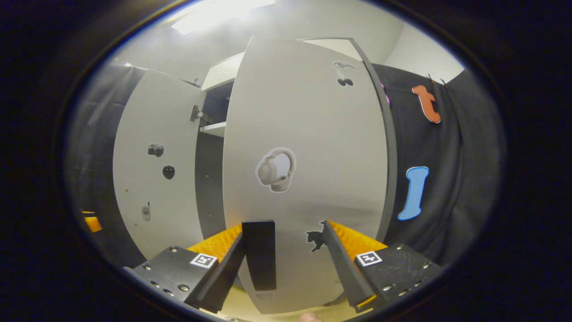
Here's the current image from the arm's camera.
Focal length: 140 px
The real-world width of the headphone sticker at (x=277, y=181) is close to 3.8 cm.
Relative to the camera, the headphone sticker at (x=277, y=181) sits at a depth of 14.3 cm.
